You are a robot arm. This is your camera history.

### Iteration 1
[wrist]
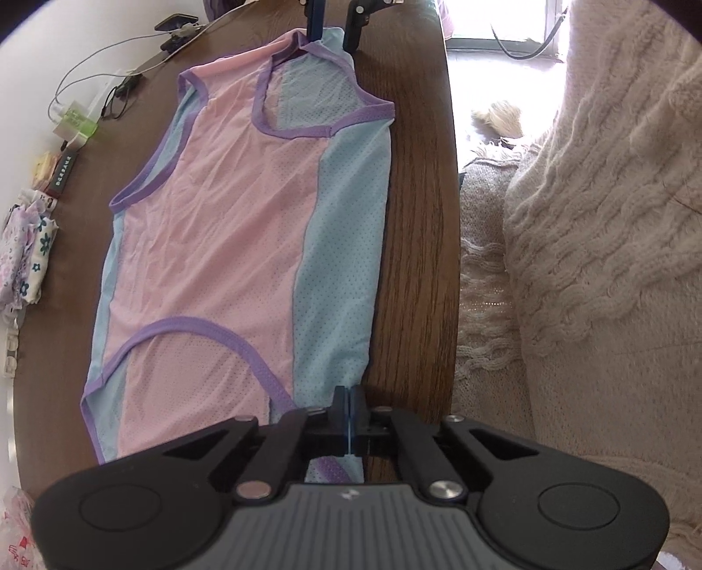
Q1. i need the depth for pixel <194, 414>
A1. Looks like 203 mm.

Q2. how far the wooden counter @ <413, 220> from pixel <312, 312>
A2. They're about 80 mm apart.


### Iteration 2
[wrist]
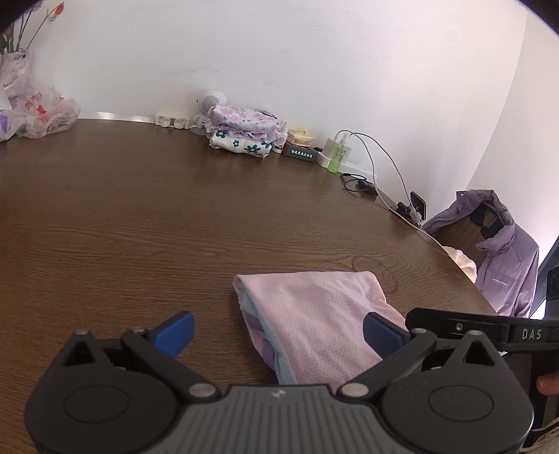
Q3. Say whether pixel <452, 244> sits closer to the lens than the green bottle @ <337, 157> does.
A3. no

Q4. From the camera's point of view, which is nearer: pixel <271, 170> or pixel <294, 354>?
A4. Pixel <294, 354> is closer.

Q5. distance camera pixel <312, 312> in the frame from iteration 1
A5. Roughly 189 mm.

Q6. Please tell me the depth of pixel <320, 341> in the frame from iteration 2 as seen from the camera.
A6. 188 mm.

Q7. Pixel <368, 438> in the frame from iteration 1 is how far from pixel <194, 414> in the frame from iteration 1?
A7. ~157 mm

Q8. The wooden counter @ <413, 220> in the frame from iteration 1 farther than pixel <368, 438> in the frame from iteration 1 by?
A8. Looks like 82 mm.

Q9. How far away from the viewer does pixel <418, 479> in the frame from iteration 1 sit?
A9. I'd say 64 mm.

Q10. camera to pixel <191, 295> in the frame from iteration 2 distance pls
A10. Around 216 mm.

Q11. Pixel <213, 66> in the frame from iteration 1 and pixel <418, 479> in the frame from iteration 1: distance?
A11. About 429 mm.

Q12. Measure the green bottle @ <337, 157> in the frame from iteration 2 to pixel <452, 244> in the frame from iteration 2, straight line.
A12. About 590 mm, straight-line.

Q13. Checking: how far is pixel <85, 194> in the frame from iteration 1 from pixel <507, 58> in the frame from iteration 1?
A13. It's about 1541 mm.

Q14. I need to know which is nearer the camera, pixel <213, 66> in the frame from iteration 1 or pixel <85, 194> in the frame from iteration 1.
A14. Pixel <213, 66> in the frame from iteration 1, I think.

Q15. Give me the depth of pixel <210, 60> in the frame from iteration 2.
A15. Close to 568 mm.

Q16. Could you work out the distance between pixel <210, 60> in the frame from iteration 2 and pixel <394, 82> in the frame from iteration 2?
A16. The distance is about 625 mm.

